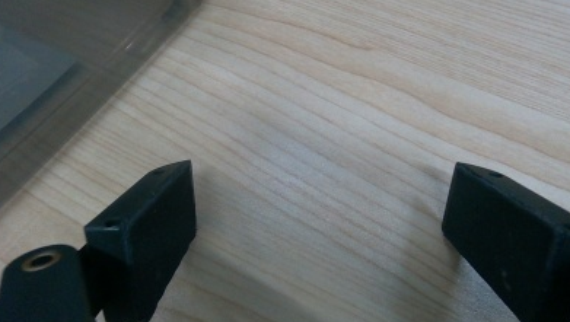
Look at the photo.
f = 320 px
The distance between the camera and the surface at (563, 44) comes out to 13.9 cm.
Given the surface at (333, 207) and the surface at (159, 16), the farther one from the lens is the surface at (159, 16).
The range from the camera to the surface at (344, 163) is 11.2 cm.
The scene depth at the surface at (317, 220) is 10.2 cm.
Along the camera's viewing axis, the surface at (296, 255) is 9.7 cm out.
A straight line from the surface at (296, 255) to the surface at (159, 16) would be 12.7 cm long.
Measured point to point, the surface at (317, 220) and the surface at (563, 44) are 13.8 cm apart.
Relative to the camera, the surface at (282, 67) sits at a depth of 13.4 cm.
